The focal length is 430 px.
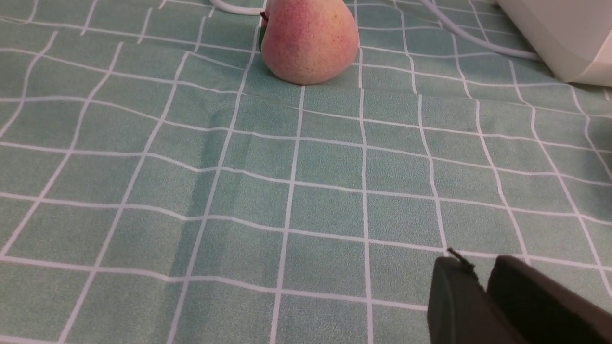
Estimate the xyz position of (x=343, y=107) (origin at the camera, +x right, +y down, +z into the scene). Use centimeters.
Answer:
(2.8, -4.9, 32.8)

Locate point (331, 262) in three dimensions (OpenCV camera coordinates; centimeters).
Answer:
(1.4, 4.8, 23.0)

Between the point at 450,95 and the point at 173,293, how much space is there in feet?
0.89

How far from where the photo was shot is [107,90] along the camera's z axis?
299 millimetres

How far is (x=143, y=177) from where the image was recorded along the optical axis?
0.25 m

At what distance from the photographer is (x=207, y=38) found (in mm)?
372

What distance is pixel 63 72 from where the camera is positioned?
30.4 centimetres

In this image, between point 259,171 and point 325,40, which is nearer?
point 259,171

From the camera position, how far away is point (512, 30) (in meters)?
0.47

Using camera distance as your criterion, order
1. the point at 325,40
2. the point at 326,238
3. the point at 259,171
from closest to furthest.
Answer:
1. the point at 326,238
2. the point at 259,171
3. the point at 325,40

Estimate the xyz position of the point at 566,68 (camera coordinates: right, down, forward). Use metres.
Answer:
(0.228, -0.091, 0.382)

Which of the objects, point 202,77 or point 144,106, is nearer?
point 144,106

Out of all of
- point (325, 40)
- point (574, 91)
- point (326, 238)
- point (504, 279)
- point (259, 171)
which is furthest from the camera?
point (574, 91)

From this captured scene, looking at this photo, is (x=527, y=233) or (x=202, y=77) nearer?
(x=527, y=233)

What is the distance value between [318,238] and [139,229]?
9.4 cm

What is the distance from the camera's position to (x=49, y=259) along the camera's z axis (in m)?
0.21

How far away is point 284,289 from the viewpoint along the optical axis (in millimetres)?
214

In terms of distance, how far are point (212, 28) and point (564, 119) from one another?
30.7cm

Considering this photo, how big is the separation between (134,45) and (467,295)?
323 millimetres

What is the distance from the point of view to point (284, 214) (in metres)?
0.25

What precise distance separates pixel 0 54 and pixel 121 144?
4.99 inches

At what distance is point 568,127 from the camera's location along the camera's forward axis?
354mm

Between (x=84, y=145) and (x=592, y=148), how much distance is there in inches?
14.43
